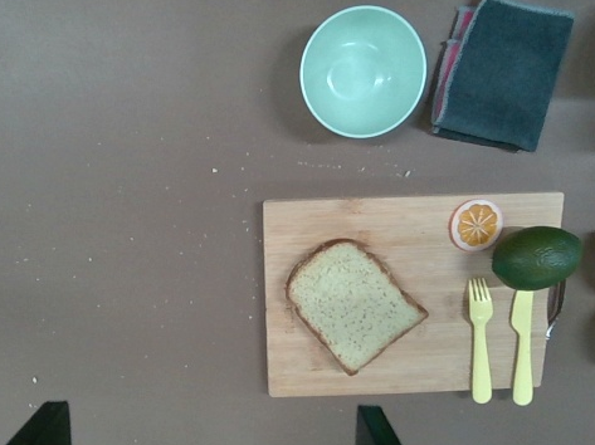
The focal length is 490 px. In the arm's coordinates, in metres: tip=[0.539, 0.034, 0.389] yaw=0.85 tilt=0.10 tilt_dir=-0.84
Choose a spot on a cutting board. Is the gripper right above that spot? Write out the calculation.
Cutting board: at (404, 230)
Where the gripper would land: (240, 218)
Offset right in the picture ≈ 0.181 m
Offset up in the picture ≈ -0.013 m
Picture right, in the arm's axes = (cos(yaw), sin(yaw)) = (cos(0.85), sin(0.85)) = (0.660, 0.751)
Picture up, in the arm's axes = (-sin(yaw), cos(yaw)) = (-0.751, 0.660)
Move = offset right × picture right + offset up × picture up = 0.181 × (0.660, 0.751) + (-0.013) × (-0.751, 0.660) = (0.129, 0.127) m
New position = tip + move = (0.539, 0.034) + (0.129, 0.127) = (0.668, 0.161) m
Distance to move = √(0.129² + 0.127²) = 0.181 m
Lined up (within 0.02 m)? 0.181 ≥ 0.02, so no
